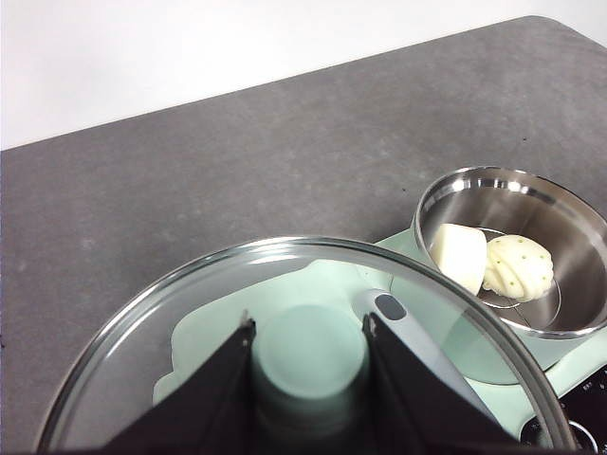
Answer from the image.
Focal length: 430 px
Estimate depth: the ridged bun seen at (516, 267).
approx. 34.5 centimeters
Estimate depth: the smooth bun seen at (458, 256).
approx. 33.4 centimeters
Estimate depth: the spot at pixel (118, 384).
approx. 15.2 centimeters
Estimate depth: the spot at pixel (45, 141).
approx. 56.5 centimeters
